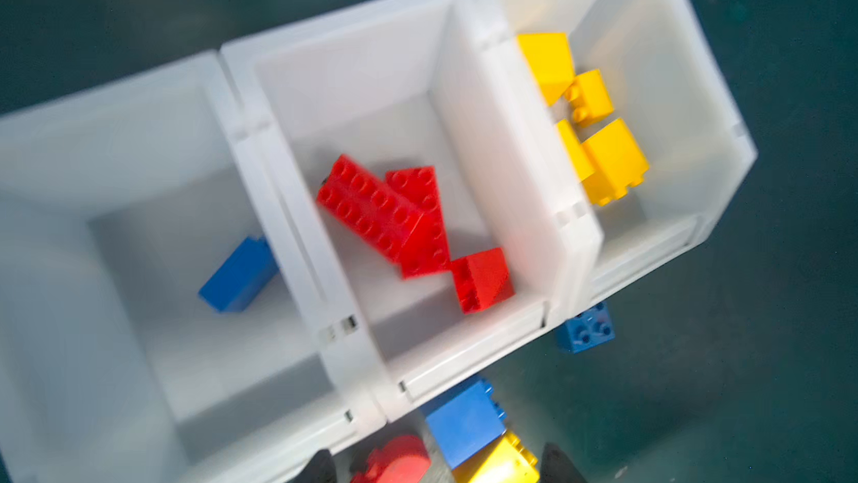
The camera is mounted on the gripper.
> If a person looks straight into the lens, is the sloped yellow lego at column 612, row 148 on their right side relative to the blue brick at column 464, row 418?
No.
> Rotate the picture 90 degrees clockwise: which edge, top or bottom, is the small yellow lego at column 588, row 97 now closer to?
Bottom.
> A point further along the ray from the blue brick at column 464, row 418 past the sloped yellow lego at column 612, row 148 lies on which side of the sloped yellow lego at column 612, row 148, left or right?
Right.
